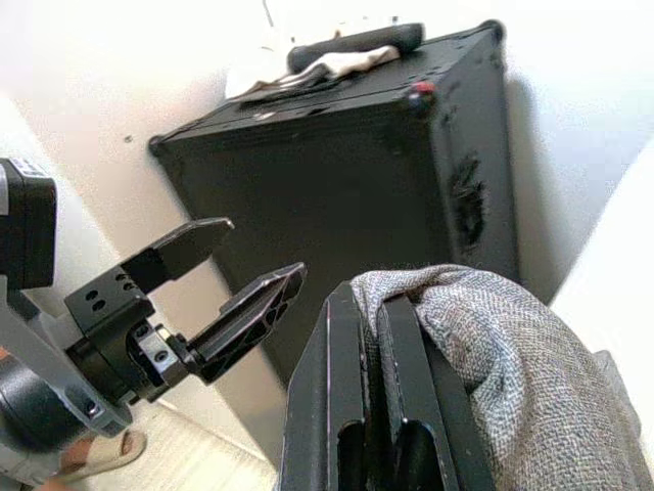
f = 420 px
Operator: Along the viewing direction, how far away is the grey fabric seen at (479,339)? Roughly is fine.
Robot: Around 3 in.
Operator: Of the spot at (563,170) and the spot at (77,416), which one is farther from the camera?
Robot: The spot at (563,170).
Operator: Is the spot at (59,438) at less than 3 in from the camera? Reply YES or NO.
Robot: NO.
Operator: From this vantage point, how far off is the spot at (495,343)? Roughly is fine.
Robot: Around 3 in.
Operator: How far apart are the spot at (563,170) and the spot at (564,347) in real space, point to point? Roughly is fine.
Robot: Around 27 in.
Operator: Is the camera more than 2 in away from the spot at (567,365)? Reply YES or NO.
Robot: YES.
